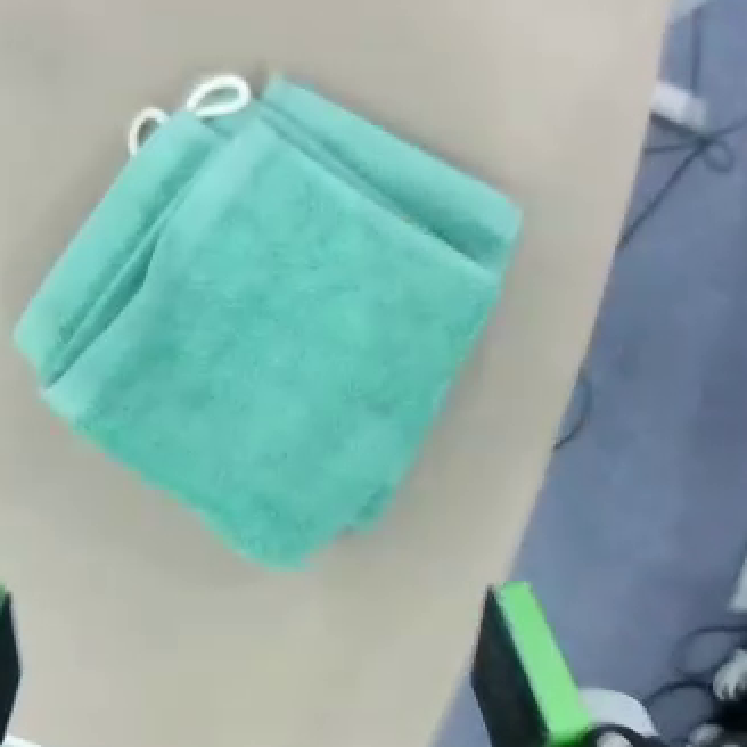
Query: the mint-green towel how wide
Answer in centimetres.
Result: 20.0 centimetres.
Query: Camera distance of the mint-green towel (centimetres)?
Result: 40.7 centimetres.
